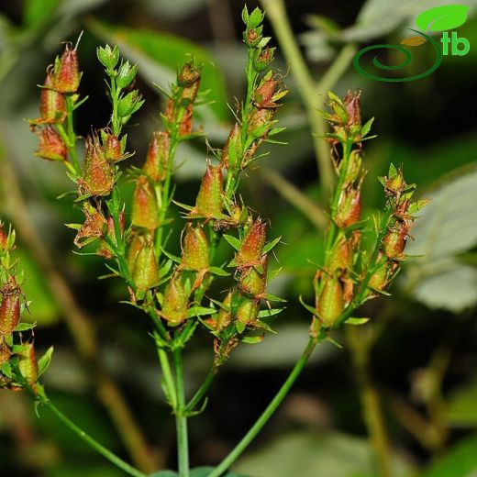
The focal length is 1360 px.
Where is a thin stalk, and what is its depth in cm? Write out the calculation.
Position in the image: (72, 133)
Endpoints: (67, 94), (77, 172)
Size in the image = √((77 − 67)² + (172 − 94)²) = 79 px
Physical size ≈ 1.1 cm
Distance = focal length × physical size ÷ size in the image = 1360 × 1.1 ÷ 79 = 18.9 cm
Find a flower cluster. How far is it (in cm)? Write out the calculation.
Position in the image: (348, 224)
Endpoints: (353, 323), (359, 94)
Size in the image = √((359 − 353)² + (323 − 94)²) = 229 px
Physical size ≈ 3.2 cm
Distance = focal length × physical size ÷ size in the image = 1360 × 3.2 ÷ 229 = 19.0 cm
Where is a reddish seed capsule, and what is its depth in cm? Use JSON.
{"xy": [96, 170], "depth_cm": 18.3}
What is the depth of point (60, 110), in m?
0.196
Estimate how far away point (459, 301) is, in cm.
27.4
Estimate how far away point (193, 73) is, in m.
0.188
